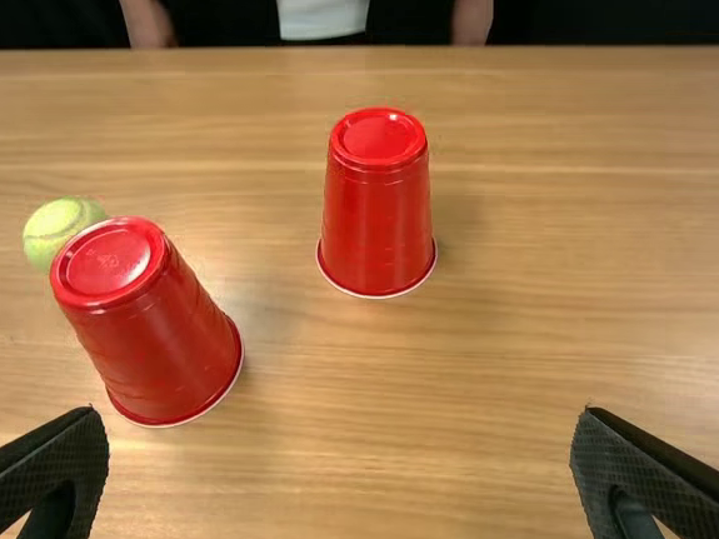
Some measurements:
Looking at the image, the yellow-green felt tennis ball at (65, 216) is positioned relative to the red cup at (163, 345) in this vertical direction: up.
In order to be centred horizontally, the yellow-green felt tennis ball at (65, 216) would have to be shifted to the right.
